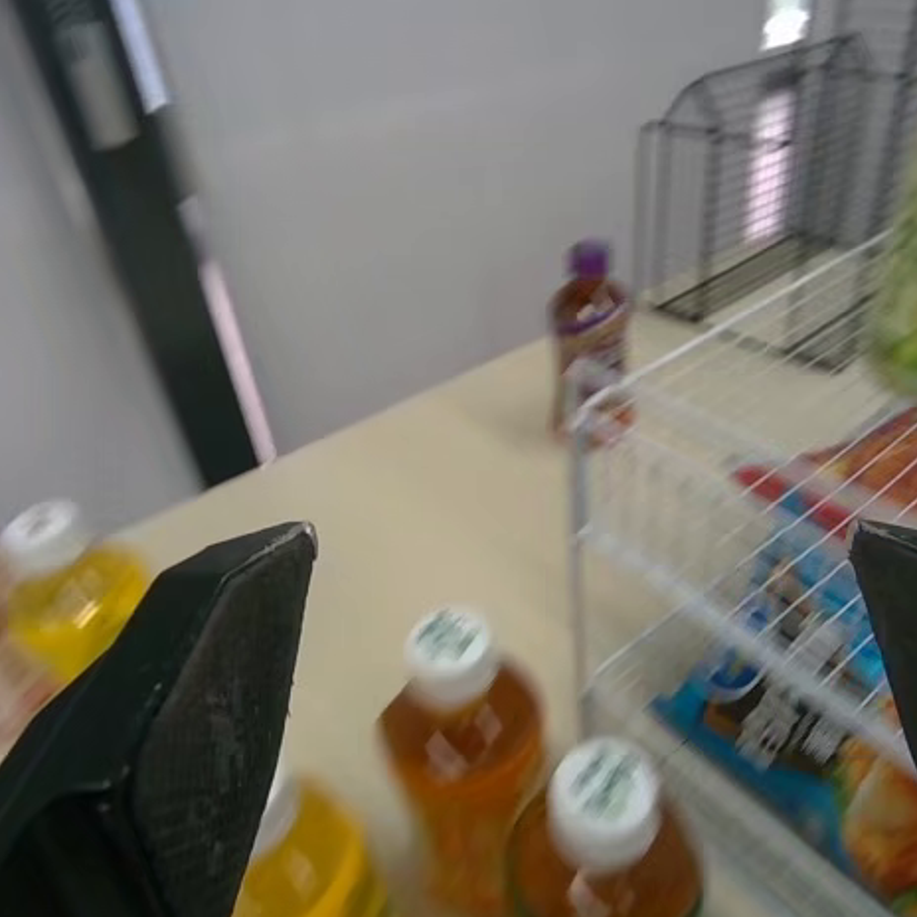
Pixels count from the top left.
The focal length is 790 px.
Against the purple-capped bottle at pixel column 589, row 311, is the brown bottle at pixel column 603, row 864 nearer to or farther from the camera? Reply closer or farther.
closer
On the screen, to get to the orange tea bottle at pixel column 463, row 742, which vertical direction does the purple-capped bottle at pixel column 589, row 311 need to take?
down
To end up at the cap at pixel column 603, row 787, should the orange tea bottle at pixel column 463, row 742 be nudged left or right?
right
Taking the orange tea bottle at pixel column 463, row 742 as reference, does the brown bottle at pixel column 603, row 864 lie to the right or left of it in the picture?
right
